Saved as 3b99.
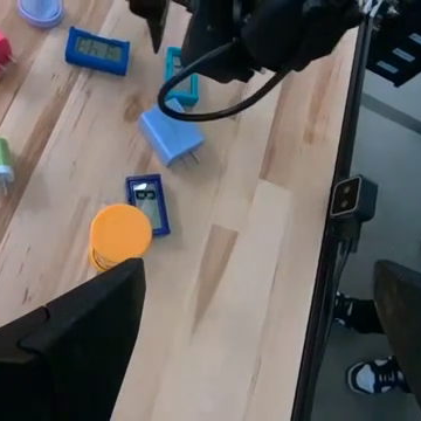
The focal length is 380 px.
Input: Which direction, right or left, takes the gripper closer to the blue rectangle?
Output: Left
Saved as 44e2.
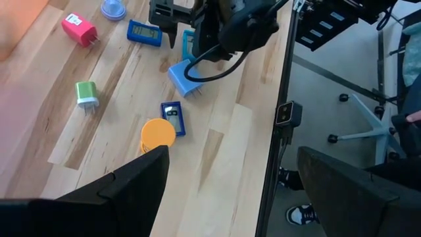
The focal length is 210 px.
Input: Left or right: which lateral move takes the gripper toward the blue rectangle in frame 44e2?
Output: Left
